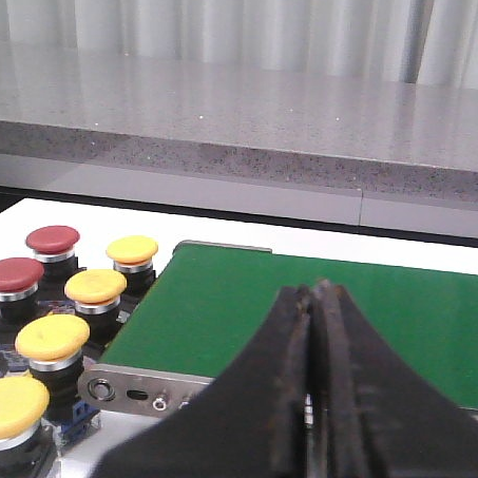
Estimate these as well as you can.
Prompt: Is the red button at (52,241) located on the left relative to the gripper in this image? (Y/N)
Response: Y

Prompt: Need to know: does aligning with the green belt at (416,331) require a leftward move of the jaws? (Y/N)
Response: N

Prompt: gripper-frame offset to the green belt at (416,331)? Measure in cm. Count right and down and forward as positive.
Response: 7.2, 12.6, 19.1

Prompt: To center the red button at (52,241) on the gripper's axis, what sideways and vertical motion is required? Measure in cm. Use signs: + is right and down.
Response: -19.3, 9.5

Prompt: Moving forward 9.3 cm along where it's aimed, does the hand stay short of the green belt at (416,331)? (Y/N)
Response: Y

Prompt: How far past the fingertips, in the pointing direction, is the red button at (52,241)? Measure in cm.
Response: 27.0

